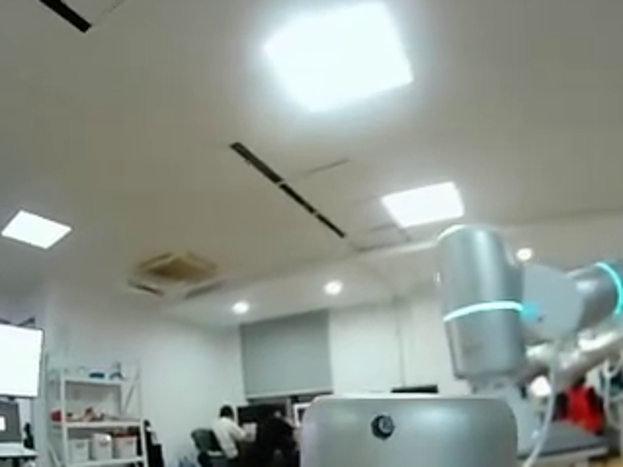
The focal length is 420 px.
estimated 3D distance, the spot at (x=551, y=372) to the spot at (x=194, y=382): 5.0 m
the spot at (x=586, y=145) depth: 2.5 m
deeper object, the spot at (x=551, y=372) vs the spot at (x=83, y=213): The spot at (x=83, y=213)
